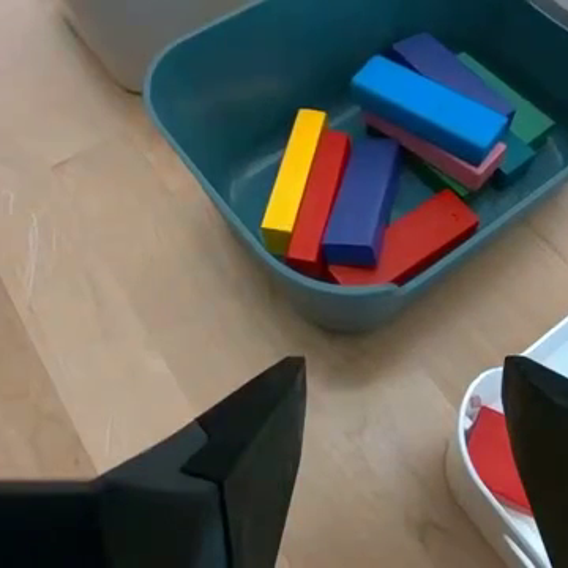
### Of the right or left border of the picture, which does the green block seen at (530,123) sit away from?
left

### If the wrist camera rolled 180 degrees about its lens axis, on which side of the green block seen at (530,123) would the small red block seen at (302,257) appear, right or left?
right

